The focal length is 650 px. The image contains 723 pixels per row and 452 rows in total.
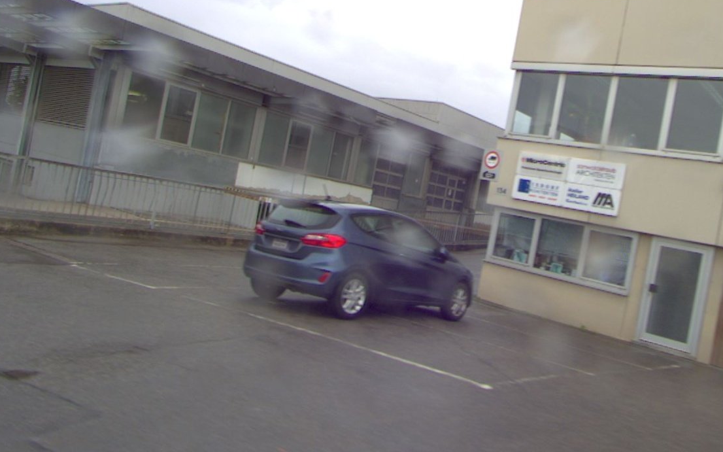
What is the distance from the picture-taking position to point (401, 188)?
31829 millimetres

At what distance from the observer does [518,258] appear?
47.2 ft

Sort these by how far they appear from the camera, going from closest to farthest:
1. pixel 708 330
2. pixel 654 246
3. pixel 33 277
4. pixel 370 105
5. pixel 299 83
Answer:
pixel 33 277, pixel 708 330, pixel 654 246, pixel 299 83, pixel 370 105

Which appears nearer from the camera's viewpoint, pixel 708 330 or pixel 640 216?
pixel 708 330

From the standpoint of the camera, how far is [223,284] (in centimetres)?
1005

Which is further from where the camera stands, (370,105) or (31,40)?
(370,105)

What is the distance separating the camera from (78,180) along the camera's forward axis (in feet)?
67.7

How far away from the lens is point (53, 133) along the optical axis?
22.8 m

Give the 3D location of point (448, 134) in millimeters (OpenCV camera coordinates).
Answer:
(4557, -4607, 33349)

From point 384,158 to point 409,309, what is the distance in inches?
802

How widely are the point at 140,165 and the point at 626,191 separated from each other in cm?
1536

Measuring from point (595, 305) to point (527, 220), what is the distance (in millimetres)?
2529

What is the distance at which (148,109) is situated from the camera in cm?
2158

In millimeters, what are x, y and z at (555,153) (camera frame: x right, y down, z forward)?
(4238, -1512, 13620)

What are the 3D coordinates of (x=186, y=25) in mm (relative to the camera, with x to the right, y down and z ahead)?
(-5617, -6287, 21603)

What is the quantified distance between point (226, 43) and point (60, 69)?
560 centimetres

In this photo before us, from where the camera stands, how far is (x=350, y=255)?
26.4 feet

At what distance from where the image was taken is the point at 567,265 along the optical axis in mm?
14362

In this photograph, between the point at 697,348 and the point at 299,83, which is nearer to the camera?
the point at 697,348

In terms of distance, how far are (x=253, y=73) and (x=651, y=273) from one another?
43.5 ft

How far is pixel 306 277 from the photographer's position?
791 centimetres

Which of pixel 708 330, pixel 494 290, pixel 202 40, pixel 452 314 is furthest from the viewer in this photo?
pixel 202 40

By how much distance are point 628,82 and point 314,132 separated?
14504 mm
